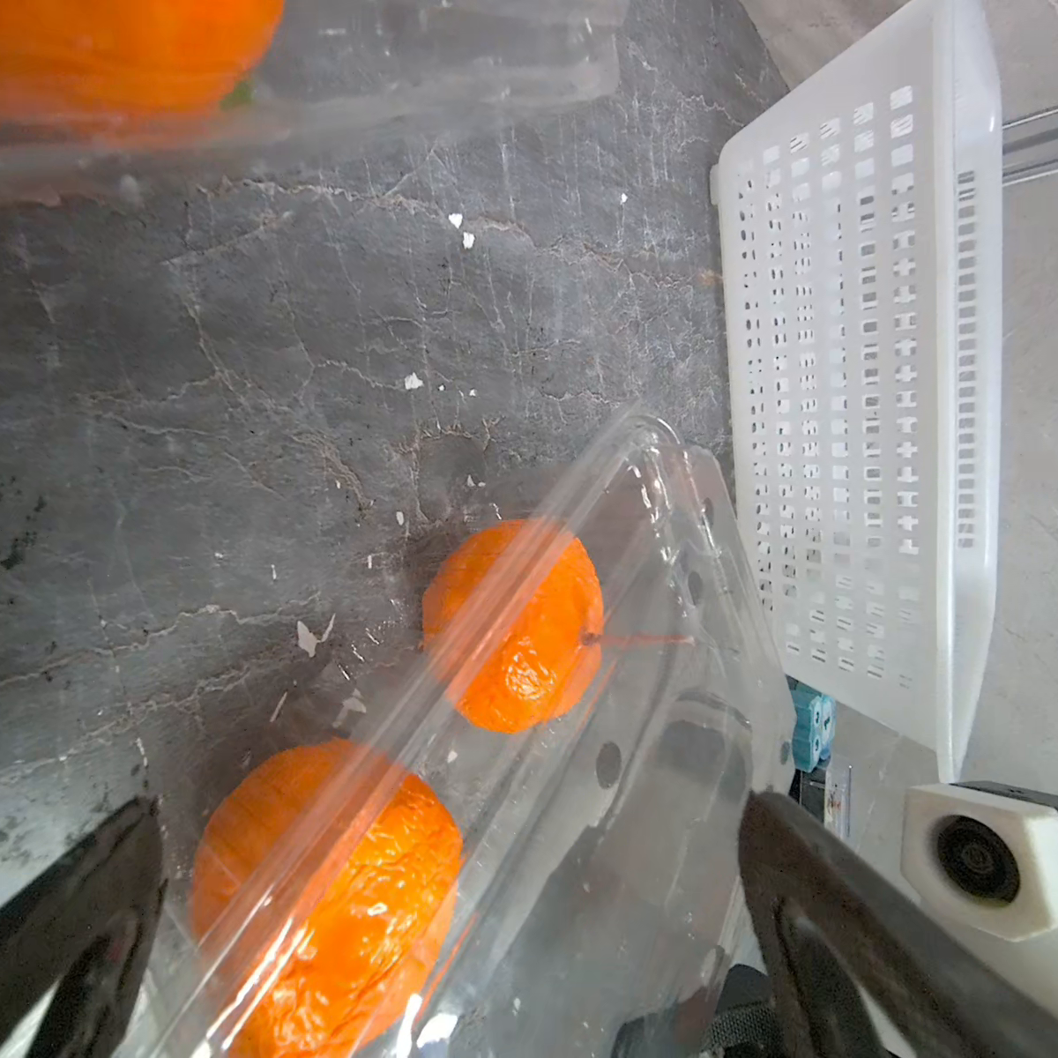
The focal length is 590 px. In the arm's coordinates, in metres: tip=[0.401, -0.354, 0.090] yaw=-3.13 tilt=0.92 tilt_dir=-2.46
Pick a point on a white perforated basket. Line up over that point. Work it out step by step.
White perforated basket: pixel (856, 185)
Where the gripper would land: (250, 737)
Gap right in the picture ≈ 0.231 m
Gap up in the picture ≈ 0.187 m
Picture right, in the arm's axes = (cos(yaw), sin(yaw)) = (cos(-3.13), sin(-3.13)) = (-1.000, -0.012)
Picture up, in the arm's axes = (-sin(yaw), cos(yaw)) = (0.012, -1.000)
Move = gap right × picture right + gap up × picture up = 0.231 × (-1.000, -0.012) + 0.187 × (0.012, -1.000) = (-0.229, -0.190) m
Target = tip + move = (0.401, -0.354) + (-0.229, -0.190) = (0.172, -0.544) m
Distance to move = √((-0.229)² + (-0.190)²) = 0.298 m
Lined up to begin with (within 0.02 m)? 0.298 ≥ 0.02, so no
